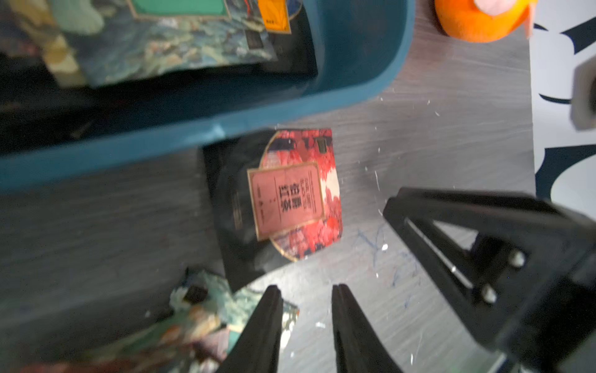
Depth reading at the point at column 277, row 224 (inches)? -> 4.8
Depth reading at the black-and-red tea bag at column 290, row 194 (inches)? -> 5.0
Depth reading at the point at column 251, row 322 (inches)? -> 2.8
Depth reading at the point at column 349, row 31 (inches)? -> 4.9
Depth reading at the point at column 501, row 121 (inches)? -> 11.6
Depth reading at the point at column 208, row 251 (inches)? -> 4.6
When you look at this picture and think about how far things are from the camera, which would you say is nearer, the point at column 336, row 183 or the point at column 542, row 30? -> point at column 336, row 183
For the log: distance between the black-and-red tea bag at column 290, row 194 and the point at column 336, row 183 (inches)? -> 1.6
